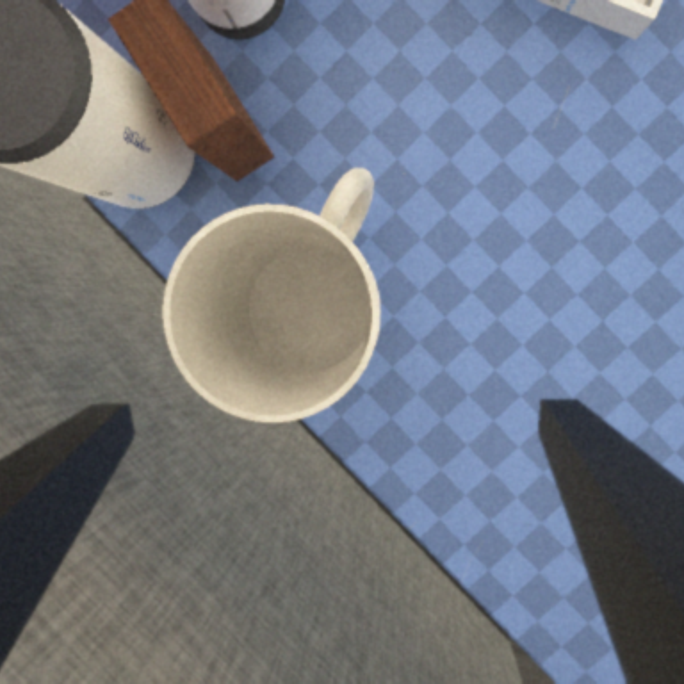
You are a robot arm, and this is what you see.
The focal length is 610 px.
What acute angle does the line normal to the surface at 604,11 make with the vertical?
Approx. 90°.
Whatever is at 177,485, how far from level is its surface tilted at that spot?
Approx. 90°.
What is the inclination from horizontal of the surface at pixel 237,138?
Approx. 90°.
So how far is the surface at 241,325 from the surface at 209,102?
Approx. 115 millimeters.
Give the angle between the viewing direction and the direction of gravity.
Approx. 7°.
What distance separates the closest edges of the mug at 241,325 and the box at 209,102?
Approx. 40 millimeters.
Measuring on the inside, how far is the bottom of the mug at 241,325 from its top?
Approx. 101 millimeters.
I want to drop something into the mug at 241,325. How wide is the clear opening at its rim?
Approx. 80 millimeters.
